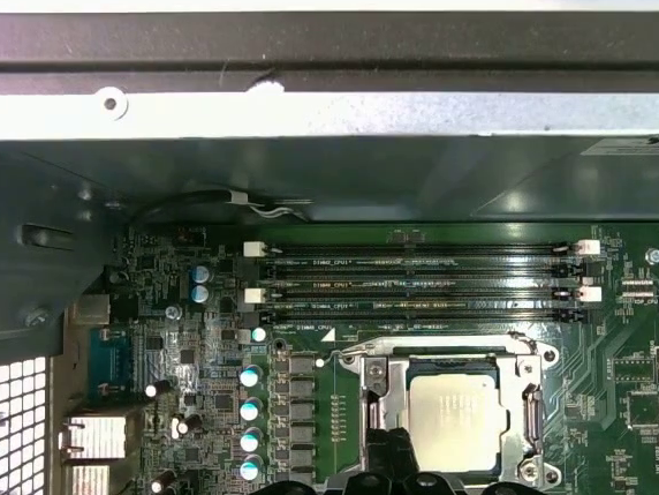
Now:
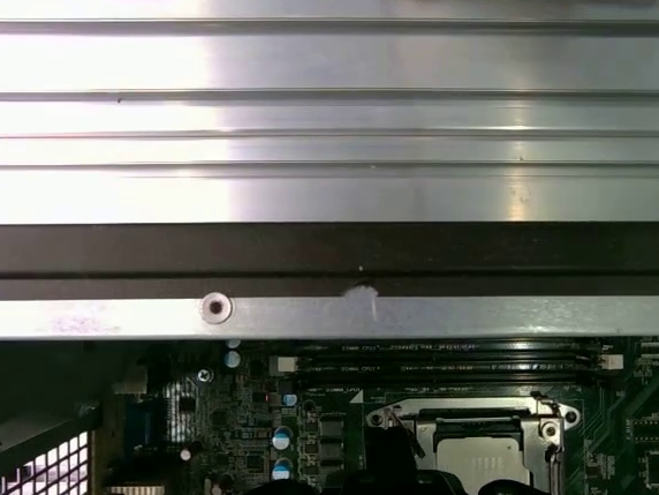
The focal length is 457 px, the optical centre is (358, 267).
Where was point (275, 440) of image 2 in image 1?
[244, 376]
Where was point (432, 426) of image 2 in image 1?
[405, 363]
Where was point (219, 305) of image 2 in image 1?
[114, 101]
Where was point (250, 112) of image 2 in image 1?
hidden
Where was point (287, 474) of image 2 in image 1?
[256, 413]
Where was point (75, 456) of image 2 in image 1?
[30, 379]
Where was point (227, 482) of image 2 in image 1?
[195, 421]
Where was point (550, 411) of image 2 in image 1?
[527, 349]
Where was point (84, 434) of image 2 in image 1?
[41, 359]
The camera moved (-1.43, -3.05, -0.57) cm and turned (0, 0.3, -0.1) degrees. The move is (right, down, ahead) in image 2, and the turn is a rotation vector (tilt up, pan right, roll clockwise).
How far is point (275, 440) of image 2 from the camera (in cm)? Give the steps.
In image 1: (244, 376)
Lens distortion: small
With the camera's turn undone = (244, 376) rotated by (0, -0.3, 0.1) degrees = (241, 376)
Shift in y = 376 - 440 = -64 px
Pixels from centre = 376 - 267 = 109 px
Depth = (focal length · move down - pixels from centre · move ahead) / shift = (457 · (-3.05) - 109 · (-0.57)) / (-64) = (-1393.85 - (-62.13)) / (-64) = -1331.72 / (-64) = 20.8 cm
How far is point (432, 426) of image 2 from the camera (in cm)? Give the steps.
In image 1: (405, 363)
Lens distortion: small
With the camera's turn undone = (405, 363) rotated by (0, -0.3, 0.1) degrees = (402, 363)
Shift in y = 363 - 426 = -63 px
Pixels from centre = 363 - 267 = 96 px
Depth = (focal length · move down - pixels from centre · move ahead) / shift = (457 · (-3.05) - 96 · (-0.57)) / (-63) = (-1393.85 - (-54.72)) / (-63) = -1339.13 / (-63) = 21.3 cm
